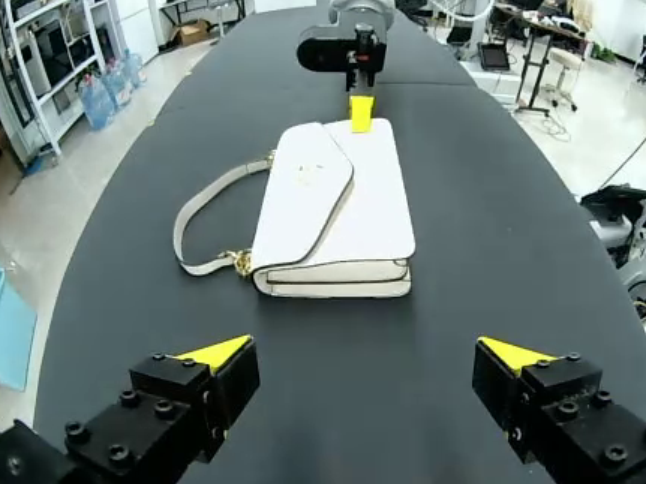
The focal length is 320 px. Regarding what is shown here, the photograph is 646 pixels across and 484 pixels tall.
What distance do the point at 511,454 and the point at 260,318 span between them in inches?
9.72

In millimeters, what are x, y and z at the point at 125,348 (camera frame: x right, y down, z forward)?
(-205, 107, 265)

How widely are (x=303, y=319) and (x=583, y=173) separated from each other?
2.17 meters

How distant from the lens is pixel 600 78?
2716 millimetres

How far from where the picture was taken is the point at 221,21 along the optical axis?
4015mm

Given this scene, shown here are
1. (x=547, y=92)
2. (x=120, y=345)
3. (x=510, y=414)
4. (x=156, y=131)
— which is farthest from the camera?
(x=547, y=92)

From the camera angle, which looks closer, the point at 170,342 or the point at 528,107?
the point at 170,342

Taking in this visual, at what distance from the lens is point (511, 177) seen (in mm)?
365

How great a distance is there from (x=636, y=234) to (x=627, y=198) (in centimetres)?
16.3

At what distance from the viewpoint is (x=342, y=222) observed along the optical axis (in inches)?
10.37

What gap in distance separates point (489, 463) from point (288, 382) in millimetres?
175

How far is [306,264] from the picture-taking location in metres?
0.24

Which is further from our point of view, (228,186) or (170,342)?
(228,186)

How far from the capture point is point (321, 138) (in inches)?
13.38

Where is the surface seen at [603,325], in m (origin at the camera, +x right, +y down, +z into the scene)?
(0.282, 0.091, 0.221)

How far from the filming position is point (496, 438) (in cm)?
18.6

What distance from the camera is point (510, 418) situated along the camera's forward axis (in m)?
0.07

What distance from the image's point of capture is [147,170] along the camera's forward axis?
1.472ft

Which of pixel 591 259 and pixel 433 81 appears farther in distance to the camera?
pixel 433 81

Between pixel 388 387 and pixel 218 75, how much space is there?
2.499 feet

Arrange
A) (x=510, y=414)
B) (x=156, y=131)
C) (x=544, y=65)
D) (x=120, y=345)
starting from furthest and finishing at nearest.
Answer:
(x=544, y=65) > (x=156, y=131) > (x=120, y=345) > (x=510, y=414)

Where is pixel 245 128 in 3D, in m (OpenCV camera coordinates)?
(-0.132, -0.185, 0.488)

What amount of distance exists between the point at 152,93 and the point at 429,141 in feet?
11.82
